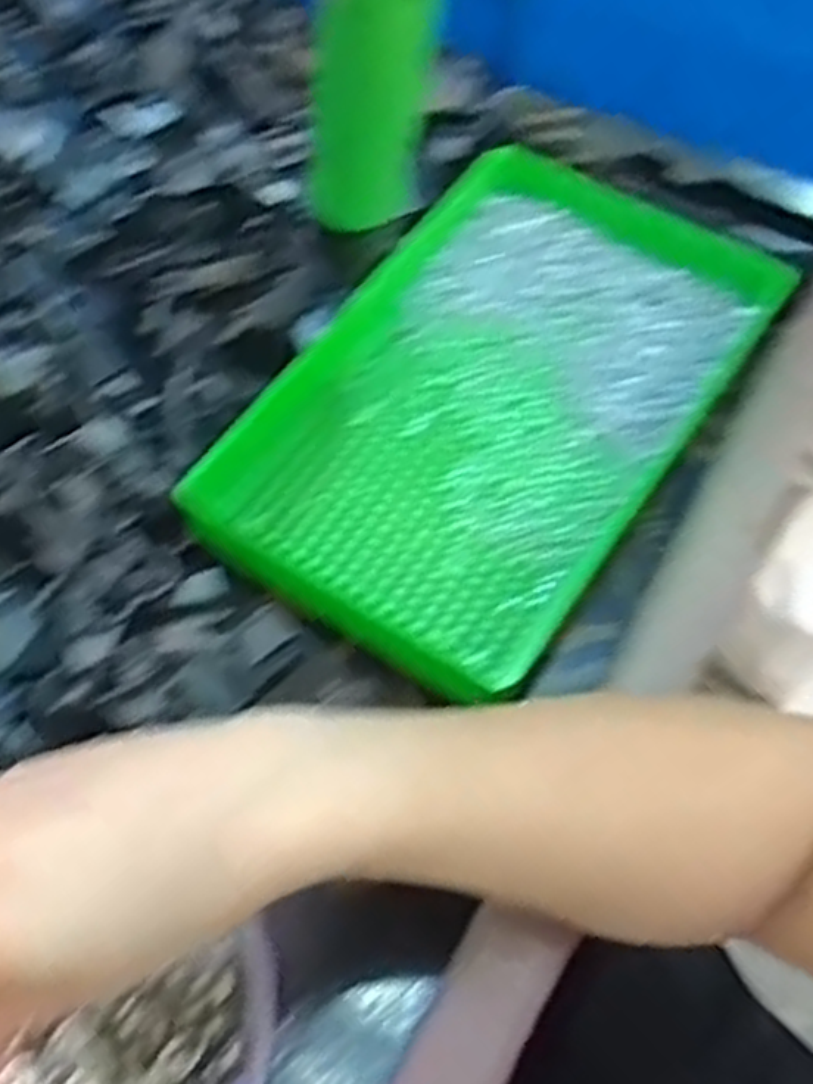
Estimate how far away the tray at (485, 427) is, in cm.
49.3
